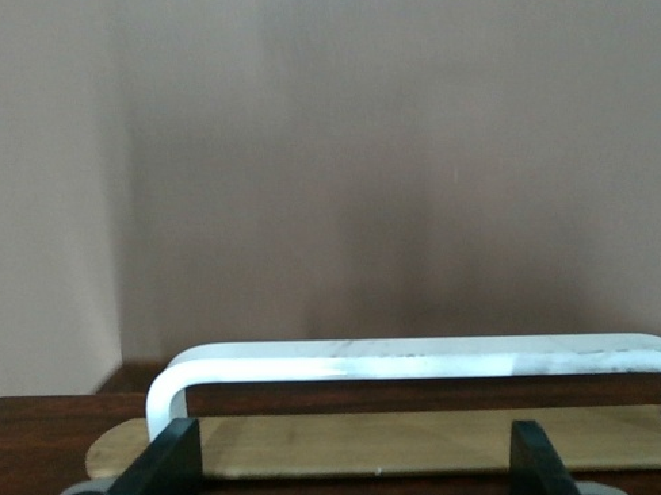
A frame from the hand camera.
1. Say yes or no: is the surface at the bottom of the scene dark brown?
Yes, the surface is dark brown.
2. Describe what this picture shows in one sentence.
A white bar with a rounded bend stands over a light tan, round-ended board on a dark brown wooden surface, with a plain greyish wall behind and two dark gripper fingers at the bottom edge.
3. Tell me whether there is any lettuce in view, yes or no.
No, there is no lettuce in view.
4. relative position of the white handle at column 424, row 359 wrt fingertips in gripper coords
Right: 0.022 meters, then up: 0.030 meters, then back: 0.003 meters
